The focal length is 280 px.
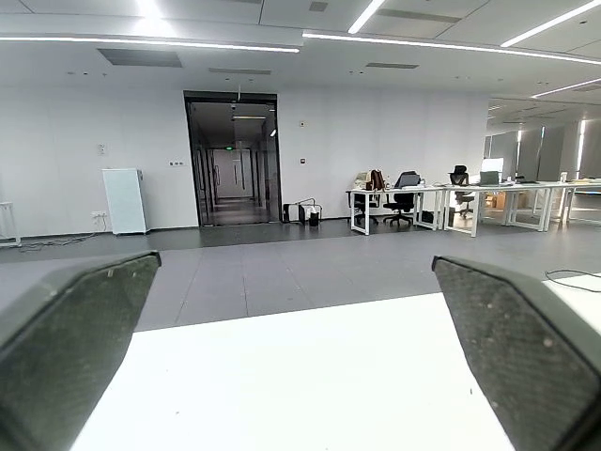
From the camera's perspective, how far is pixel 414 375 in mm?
318

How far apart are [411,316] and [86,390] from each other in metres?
0.457

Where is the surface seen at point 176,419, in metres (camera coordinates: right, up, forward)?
(-0.114, -0.165, 0.266)

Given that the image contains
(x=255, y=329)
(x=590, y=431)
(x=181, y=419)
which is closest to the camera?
(x=590, y=431)

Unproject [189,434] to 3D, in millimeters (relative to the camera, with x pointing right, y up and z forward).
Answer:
(-96, -169, 251)

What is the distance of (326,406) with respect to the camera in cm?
27.9

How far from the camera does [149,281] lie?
9.2 centimetres

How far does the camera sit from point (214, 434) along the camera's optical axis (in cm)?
25.1

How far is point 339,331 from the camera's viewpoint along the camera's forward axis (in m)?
0.413

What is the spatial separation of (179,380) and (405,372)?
0.831 feet

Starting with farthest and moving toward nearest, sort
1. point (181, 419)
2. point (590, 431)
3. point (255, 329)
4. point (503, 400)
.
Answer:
point (255, 329) > point (181, 419) > point (503, 400) > point (590, 431)

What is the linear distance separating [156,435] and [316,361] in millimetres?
178

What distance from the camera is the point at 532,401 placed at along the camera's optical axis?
0.056m

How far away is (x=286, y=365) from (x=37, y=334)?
1.047ft

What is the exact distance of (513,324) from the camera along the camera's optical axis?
6.1 centimetres

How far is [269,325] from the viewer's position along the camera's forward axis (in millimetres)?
434

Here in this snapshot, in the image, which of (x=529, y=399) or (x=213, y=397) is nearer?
(x=529, y=399)

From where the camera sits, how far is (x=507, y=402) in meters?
0.064

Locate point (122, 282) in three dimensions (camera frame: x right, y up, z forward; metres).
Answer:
(-0.048, -0.011, 0.078)

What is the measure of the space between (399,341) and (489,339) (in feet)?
1.137

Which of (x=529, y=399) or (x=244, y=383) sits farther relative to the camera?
(x=244, y=383)

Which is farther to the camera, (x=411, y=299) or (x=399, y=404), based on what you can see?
(x=411, y=299)

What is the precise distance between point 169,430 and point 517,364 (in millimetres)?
290
